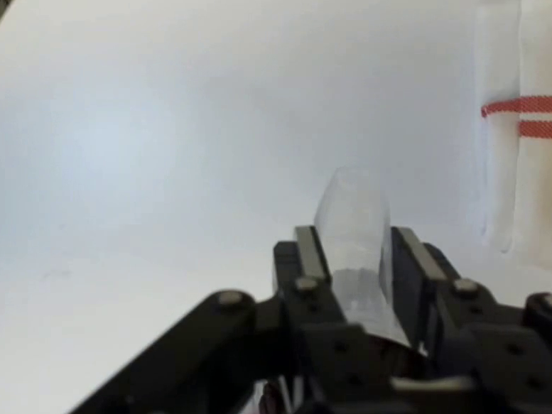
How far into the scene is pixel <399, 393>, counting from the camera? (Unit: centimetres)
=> 9.3
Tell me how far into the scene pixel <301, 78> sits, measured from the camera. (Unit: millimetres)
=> 366
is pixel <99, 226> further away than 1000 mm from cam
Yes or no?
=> no
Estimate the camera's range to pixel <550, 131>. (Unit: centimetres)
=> 30.8
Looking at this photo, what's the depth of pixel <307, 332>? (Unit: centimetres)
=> 10.4
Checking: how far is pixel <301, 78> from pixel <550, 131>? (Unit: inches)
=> 6.3
